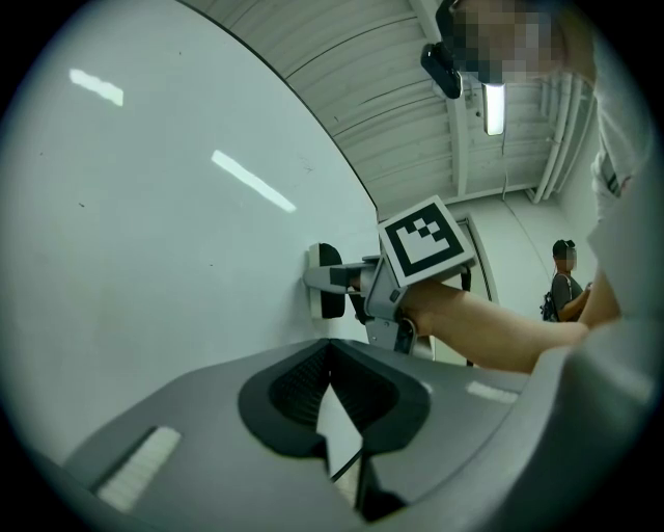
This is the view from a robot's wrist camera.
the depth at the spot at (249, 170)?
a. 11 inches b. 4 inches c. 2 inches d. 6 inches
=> d
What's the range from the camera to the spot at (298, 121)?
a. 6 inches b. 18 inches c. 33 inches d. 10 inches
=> d
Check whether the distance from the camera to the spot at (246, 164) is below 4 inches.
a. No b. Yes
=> a
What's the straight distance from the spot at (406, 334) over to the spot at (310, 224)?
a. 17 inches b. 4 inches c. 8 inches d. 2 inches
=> c
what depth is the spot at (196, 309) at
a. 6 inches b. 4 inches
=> b
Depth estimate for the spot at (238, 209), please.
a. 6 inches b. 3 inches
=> a
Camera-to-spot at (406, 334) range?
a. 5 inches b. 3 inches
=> a
